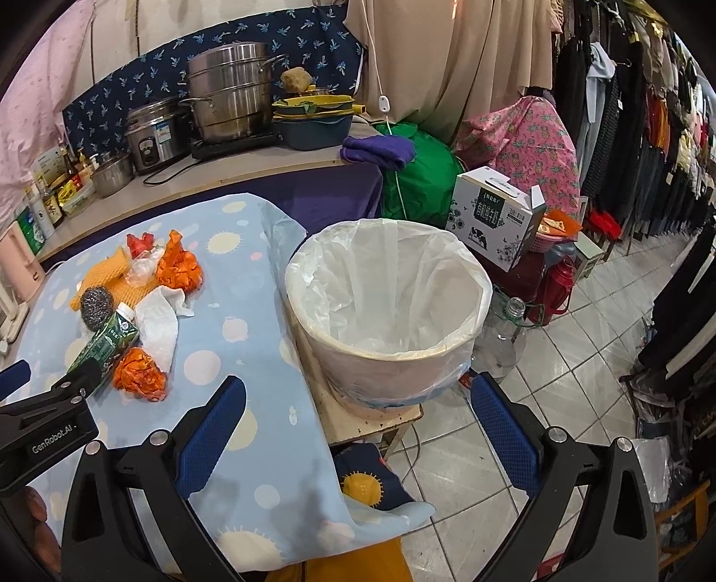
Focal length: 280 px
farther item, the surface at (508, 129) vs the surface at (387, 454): the surface at (508, 129)
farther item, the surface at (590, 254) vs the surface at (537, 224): the surface at (590, 254)
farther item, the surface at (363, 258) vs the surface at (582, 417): the surface at (582, 417)
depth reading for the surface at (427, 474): 80 cm
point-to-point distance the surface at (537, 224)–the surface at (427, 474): 90 cm
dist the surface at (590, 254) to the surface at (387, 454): 167 cm
